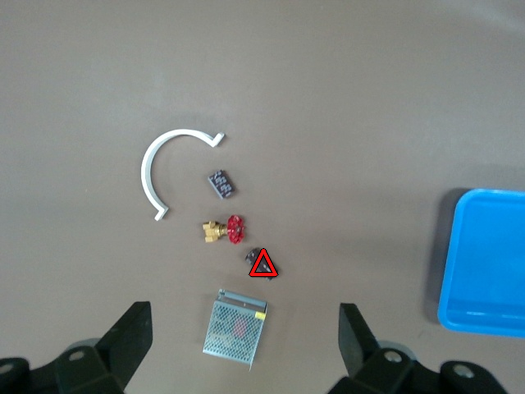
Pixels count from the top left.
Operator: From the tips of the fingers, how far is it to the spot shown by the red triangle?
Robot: 43.0cm
